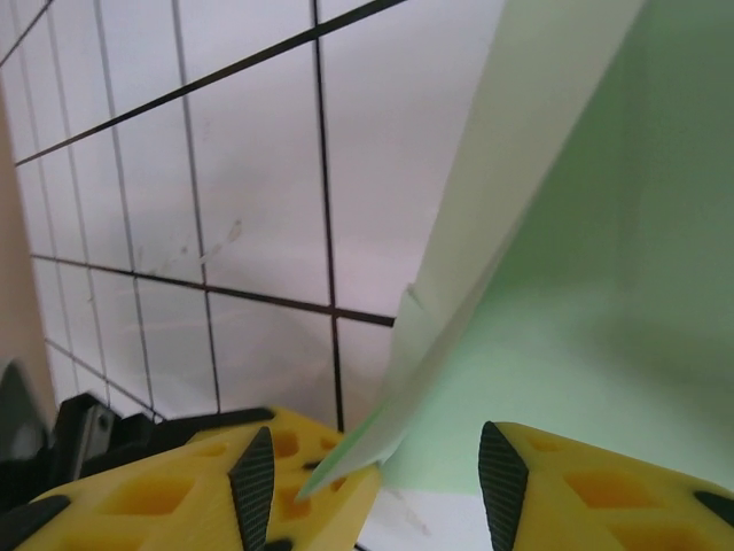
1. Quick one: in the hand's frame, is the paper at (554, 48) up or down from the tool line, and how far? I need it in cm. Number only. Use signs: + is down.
-7.4
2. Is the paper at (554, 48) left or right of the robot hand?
right
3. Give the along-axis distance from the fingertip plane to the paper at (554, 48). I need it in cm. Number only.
5.1
